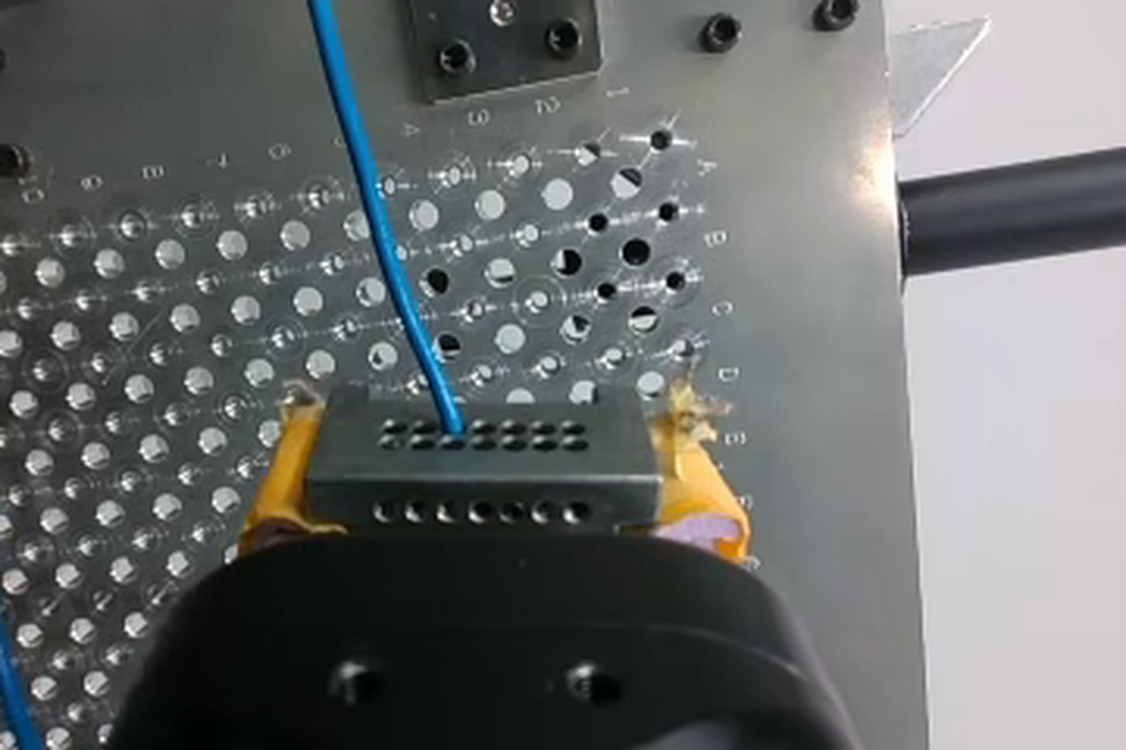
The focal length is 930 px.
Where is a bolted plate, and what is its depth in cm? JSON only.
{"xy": [502, 60], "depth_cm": 26.2}
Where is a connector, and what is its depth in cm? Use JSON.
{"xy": [473, 470], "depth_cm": 11.1}
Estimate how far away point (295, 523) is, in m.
0.114
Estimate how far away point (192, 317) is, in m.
0.296
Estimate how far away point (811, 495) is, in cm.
28.5
